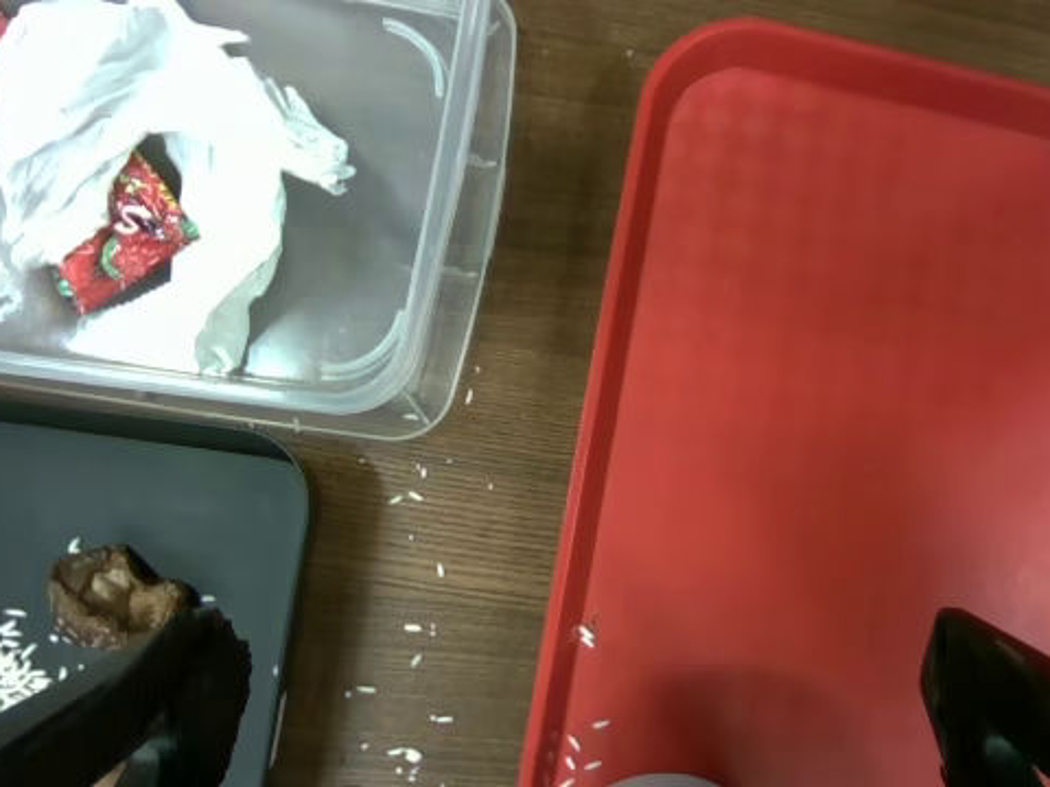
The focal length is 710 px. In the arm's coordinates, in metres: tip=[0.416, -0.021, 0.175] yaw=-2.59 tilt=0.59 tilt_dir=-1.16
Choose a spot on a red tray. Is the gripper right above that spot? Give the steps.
Red tray: pixel (871, 329)
Where the gripper would land: (537, 543)
Gap right in the picture ≈ 0.139 m
Gap up in the picture ≈ 0.088 m
Picture right, in the arm's axes = (cos(yaw), sin(yaw)) = (cos(-2.59), sin(-2.59)) = (-0.852, -0.524)
Picture up, in the arm's axes = (-sin(yaw), cos(yaw)) = (0.524, -0.852)
Move = gap right × picture right + gap up × picture up = 0.139 × (-0.852, -0.524) + 0.088 × (0.524, -0.852) = (-0.072, -0.148) m
New position = tip + move = (0.416, -0.021) + (-0.072, -0.148) = (0.344, -0.169) m
Distance to move = √((-0.072)² + (-0.148)²) = 0.165 m
Lined up (within 0.02 m)? 0.165 ≥ 0.02, so no
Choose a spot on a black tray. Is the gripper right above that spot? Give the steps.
Black tray: pixel (213, 473)
Where the gripper would land: (537, 543)
Gap right in the picture ≈ -0.121 m
Gap up in the picture ≈ 0.026 m
Picture right, in the arm's axes = (cos(yaw), sin(yaw)) = (cos(-2.59), sin(-2.59)) = (-0.852, -0.524)
Picture up, in the arm's axes = (-sin(yaw), cos(yaw)) = (0.524, -0.852)
Move = gap right × picture right + gap up × picture up = -0.121 × (-0.852, -0.524) + 0.026 × (0.524, -0.852) = (0.117, 0.041) m
New position = tip + move = (0.416, -0.021) + (0.117, 0.041) = (0.533, 0.020) m
Distance to move = √(0.117² + 0.041²) = 0.124 m
Lined up (within 0.02 m)? 0.124 ≥ 0.02, so no
